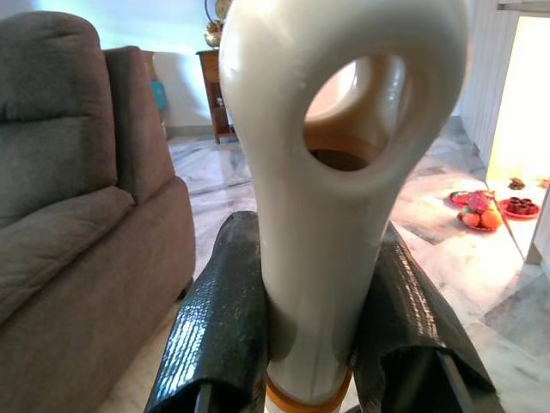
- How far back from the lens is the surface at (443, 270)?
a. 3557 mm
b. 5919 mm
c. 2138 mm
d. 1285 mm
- d. 1285 mm
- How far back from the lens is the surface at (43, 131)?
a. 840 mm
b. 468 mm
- a. 840 mm
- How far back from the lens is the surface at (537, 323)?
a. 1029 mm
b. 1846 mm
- a. 1029 mm
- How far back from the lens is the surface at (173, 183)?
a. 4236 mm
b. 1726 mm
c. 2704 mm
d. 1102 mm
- d. 1102 mm
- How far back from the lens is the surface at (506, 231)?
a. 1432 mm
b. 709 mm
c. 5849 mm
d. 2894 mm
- a. 1432 mm
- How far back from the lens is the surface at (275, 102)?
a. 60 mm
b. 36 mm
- a. 60 mm
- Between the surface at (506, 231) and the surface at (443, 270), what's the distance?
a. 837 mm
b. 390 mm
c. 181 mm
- b. 390 mm
